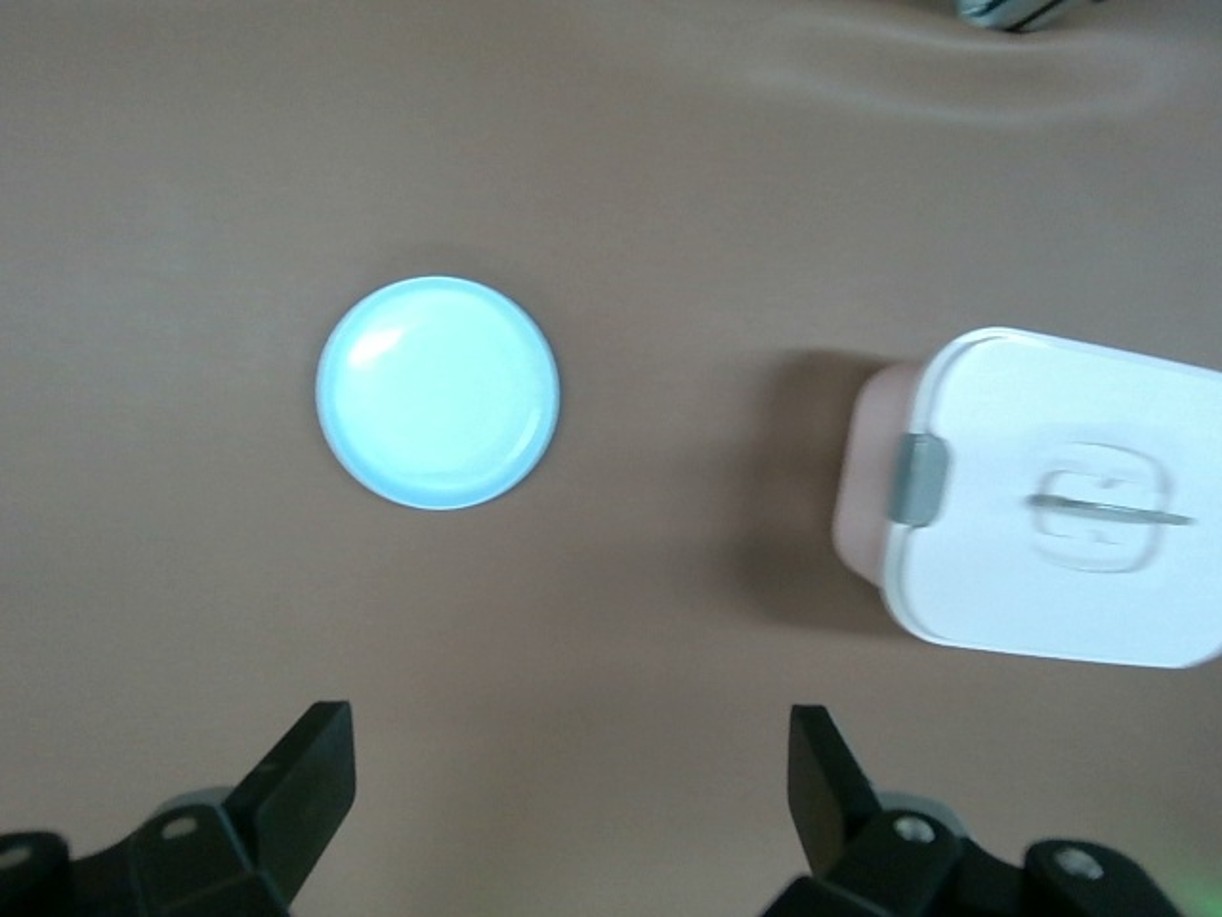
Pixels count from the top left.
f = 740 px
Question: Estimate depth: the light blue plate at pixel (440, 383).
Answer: 60.5 cm

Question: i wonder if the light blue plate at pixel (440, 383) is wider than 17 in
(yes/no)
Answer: no

